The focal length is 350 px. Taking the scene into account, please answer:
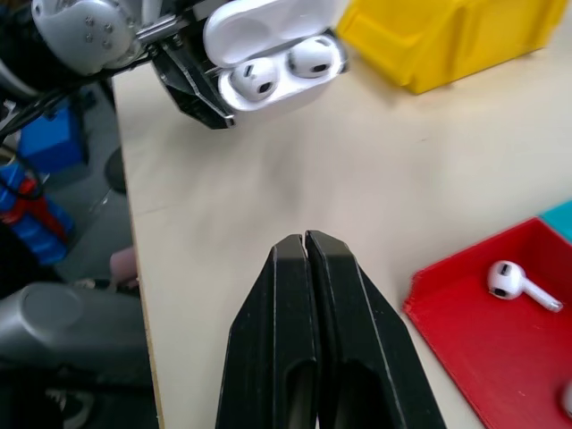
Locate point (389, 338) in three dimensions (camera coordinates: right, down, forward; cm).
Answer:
(1.9, 2.2, 6.2)

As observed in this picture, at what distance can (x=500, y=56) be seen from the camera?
31.7 cm

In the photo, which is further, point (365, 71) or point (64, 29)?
point (365, 71)

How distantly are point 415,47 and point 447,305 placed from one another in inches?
8.38

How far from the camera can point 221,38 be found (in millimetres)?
135

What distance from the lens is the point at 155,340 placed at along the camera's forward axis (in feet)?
0.689

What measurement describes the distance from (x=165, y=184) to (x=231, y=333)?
25.6 centimetres

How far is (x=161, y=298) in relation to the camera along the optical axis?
0.227m

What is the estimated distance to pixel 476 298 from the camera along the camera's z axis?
18.9 cm

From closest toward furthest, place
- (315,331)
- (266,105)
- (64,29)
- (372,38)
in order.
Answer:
(315,331) → (266,105) → (64,29) → (372,38)

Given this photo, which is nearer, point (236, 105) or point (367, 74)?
point (236, 105)

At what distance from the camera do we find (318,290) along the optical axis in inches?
2.80

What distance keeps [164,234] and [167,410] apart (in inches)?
4.80

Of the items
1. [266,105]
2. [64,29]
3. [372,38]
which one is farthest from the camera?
[372,38]

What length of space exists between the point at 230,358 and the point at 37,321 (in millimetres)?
424

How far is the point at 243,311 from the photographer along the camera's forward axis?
0.223 feet

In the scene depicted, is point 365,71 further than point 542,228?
Yes

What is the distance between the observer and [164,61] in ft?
0.551

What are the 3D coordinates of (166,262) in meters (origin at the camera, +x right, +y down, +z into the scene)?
(-0.080, 0.034, 0.246)

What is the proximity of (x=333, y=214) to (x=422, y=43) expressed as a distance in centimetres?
16.1

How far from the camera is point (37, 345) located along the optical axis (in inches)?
14.95

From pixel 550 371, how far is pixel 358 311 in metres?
0.160

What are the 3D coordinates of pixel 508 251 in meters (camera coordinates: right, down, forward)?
(0.124, 0.020, 0.190)
